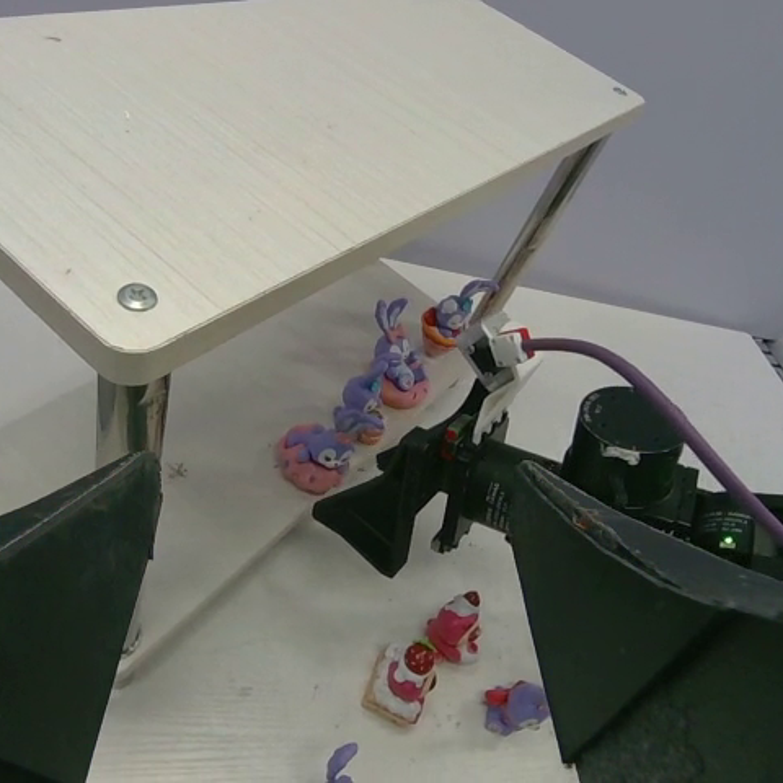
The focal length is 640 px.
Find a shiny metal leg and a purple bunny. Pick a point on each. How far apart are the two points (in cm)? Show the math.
Shiny metal leg: at (131, 411), depth: about 22.3 cm
Purple bunny: at (452, 310), depth: about 60.8 cm
Gap across the image: about 19.2 cm
Depth gap = 60.8 - 22.3 = 38.5 cm
Straight-line distance = sqrt(gap across the image^2 + depth gap^2) = sqrt(19.2^2 + 38.5^2) = 43.0 cm
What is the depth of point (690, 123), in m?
0.775
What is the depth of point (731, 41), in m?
0.704
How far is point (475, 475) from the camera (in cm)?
40.1
